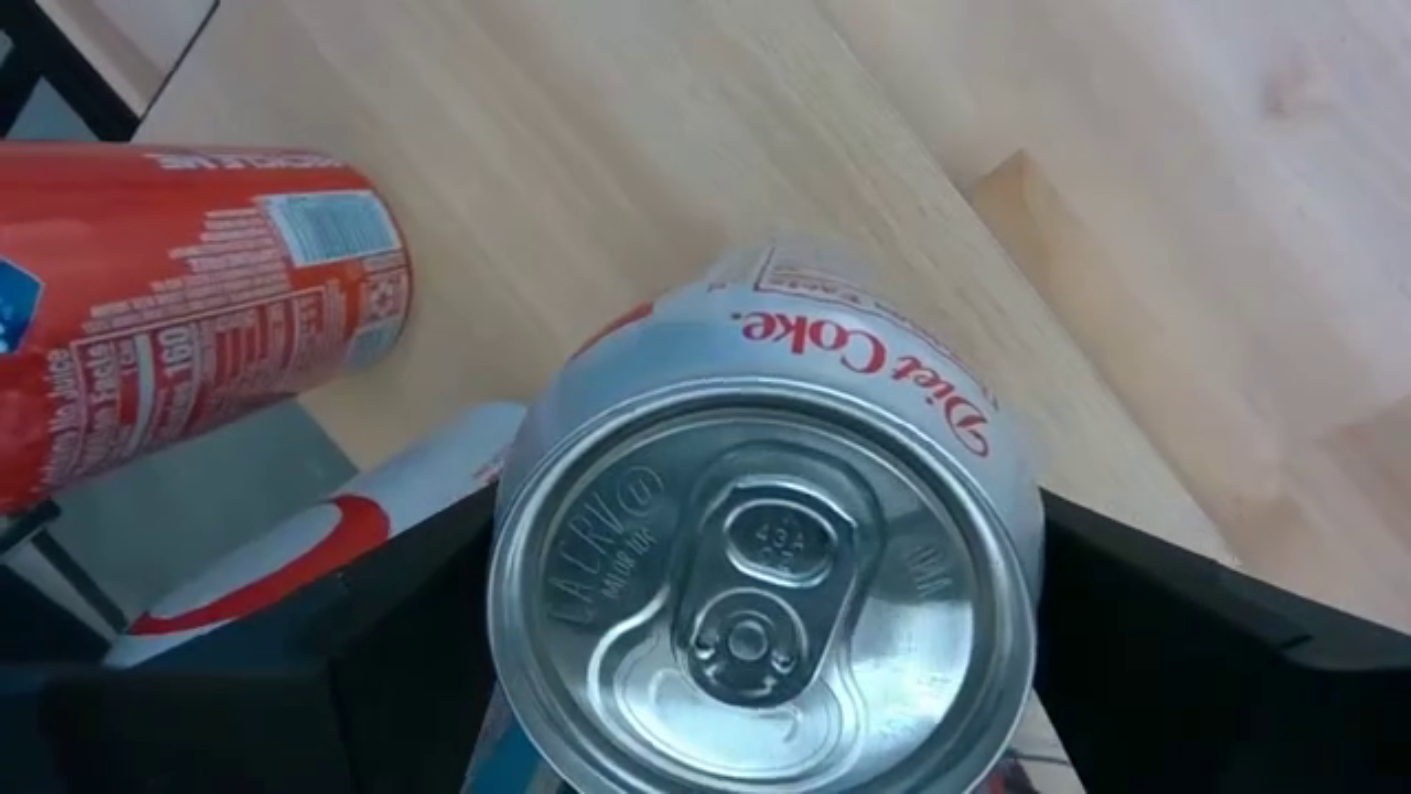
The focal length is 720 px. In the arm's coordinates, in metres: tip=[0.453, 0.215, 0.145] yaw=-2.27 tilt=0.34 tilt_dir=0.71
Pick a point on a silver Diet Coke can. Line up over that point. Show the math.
Silver Diet Coke can: pixel (770, 578)
Going straight down, the gripper lands at: (765, 519)
Gap right in the picture ≈ 0.008 m
Gap up in the picture ≈ 0.009 m (measured in the arm's xy plane; from this camera angle, the point appears below the landing spot)
Picture right, in the arm's axes = (cos(yaw), sin(yaw)) = (cos(-2.27), sin(-2.27)) = (-0.644, -0.765)
Picture up, in the arm's axes = (-sin(yaw), cos(yaw)) = (0.765, -0.644)
Move = gap right · picture right + gap up · picture up = 0.008 · (-0.644, -0.765) + 0.009 · (0.765, -0.644) = (0.002, -0.012) m
Target = tip + move = (0.453, 0.215) + (0.002, -0.012) = (0.455, 0.203) m
Length of the move = √(0.002² + (-0.012)²) = 0.012 m
Lined up to begin with (within 0.02 m)? 0.012 < 0.02, so yes
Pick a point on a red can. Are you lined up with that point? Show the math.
Red can: pixel (195, 265)
Going straight down, the gripper lands at: (765, 519)
Gap right in the picture ≈ -0.117 m
Gap up in the picture ≈ 0.034 m
Picture right, in the arm's axes = (cos(yaw), sin(yaw)) = (cos(-2.27), sin(-2.27)) = (-0.644, -0.765)
Picture up, in the arm's axes = (-sin(yaw), cos(yaw)) = (0.765, -0.644)
Move = gap right · picture right + gap up · picture up = -0.117 · (-0.644, -0.765) + 0.034 · (0.765, -0.644) = (0.101, 0.068) m
Target = tip + move = (0.453, 0.215) + (0.101, 0.068) = (0.554, 0.283) m
Length of the move = √(0.101² + 0.068²) = 0.122 m
Lined up (within 0.02 m)? 0.122 ≥ 0.02, so no
